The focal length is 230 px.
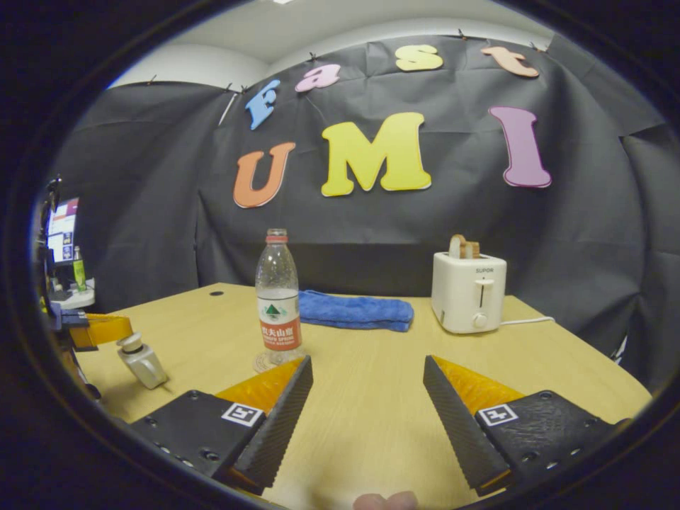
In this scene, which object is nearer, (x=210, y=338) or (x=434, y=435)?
(x=434, y=435)

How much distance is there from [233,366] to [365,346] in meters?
0.228

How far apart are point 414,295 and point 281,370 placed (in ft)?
1.988

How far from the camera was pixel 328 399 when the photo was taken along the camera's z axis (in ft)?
0.737

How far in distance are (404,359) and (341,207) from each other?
0.564 meters

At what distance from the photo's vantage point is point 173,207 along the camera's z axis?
892mm

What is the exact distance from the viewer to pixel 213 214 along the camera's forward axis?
979mm

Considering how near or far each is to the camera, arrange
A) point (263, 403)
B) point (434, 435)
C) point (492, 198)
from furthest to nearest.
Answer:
point (492, 198), point (434, 435), point (263, 403)

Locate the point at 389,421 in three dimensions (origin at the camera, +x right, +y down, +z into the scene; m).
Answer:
(0.047, 0.197, 0.182)

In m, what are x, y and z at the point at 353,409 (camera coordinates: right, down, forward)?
(0.011, 0.195, 0.206)

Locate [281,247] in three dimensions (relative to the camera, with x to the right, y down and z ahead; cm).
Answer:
(-7.5, -1.2, 29.4)

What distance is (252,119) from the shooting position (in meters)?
0.949

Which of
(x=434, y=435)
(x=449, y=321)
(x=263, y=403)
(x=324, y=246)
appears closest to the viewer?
(x=263, y=403)

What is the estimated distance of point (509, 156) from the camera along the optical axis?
487 mm

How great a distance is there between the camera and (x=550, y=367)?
19.9 cm

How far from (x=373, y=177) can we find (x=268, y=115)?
2.340ft

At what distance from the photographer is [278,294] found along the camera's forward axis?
27.6 cm

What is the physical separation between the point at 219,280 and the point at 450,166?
3.433ft

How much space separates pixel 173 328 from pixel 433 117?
3.256ft

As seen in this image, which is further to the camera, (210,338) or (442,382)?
(210,338)

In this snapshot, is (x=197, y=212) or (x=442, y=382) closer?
(x=442, y=382)

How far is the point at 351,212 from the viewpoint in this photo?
2.385ft

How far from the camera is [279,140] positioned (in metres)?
0.877
